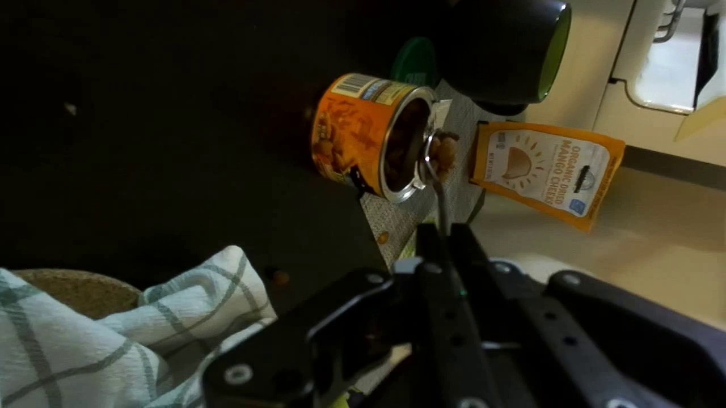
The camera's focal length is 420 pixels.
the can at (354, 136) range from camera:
276 millimeters
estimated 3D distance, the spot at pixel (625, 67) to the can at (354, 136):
581 millimeters
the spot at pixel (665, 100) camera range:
656 millimeters
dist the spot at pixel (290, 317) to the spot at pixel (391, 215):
356 millimeters
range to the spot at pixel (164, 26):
188 millimeters
